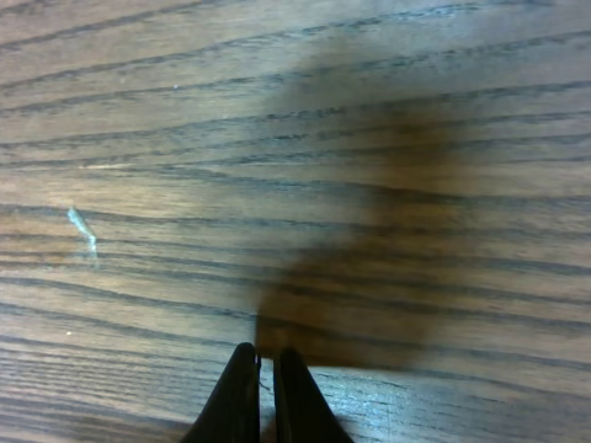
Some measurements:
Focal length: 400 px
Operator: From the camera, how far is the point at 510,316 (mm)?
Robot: 90 mm
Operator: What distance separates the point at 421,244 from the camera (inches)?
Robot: 4 in
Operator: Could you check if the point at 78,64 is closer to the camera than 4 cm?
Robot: no
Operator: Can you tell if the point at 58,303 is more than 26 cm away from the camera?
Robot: no
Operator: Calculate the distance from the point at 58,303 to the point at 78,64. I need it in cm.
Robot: 7 cm
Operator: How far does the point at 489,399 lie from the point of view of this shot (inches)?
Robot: 4 in
